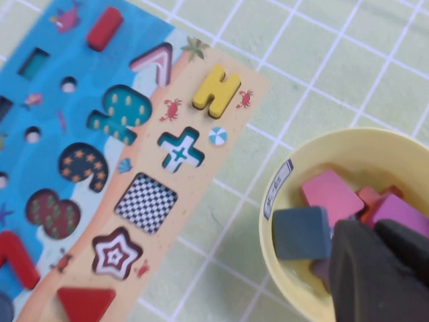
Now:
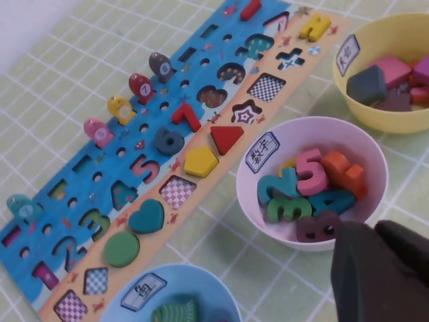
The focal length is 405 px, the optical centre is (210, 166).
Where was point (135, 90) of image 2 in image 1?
out of view
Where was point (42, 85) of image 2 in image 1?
out of view
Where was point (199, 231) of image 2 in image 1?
out of view
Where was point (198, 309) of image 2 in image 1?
out of view
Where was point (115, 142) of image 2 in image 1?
out of view
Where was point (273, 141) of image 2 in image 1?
out of view
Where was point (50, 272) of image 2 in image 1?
out of view
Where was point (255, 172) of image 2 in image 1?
out of view
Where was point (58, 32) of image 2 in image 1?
out of view
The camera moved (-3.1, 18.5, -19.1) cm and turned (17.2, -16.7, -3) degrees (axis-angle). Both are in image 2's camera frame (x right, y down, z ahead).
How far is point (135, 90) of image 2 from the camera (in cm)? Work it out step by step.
In image 1: out of view, so can't triangulate
Depth ≈ 47.4 cm
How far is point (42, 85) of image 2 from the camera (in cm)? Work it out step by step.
In image 1: out of view, so can't triangulate
Depth ≈ 55.6 cm
